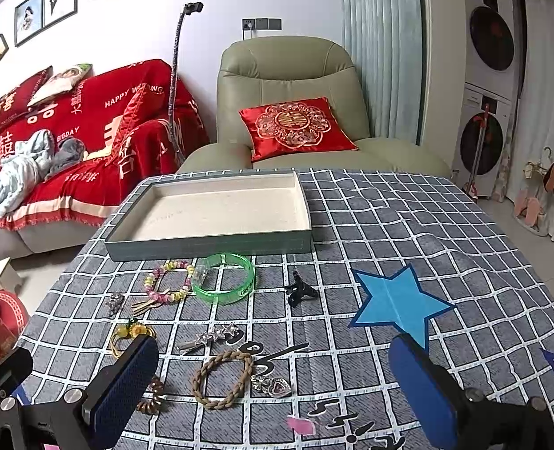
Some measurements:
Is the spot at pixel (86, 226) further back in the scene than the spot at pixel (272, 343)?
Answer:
Yep.
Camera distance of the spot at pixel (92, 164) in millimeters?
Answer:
1133 mm.
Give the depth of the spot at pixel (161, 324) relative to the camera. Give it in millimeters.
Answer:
255 mm.
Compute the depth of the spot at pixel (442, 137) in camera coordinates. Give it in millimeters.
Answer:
1195 mm.
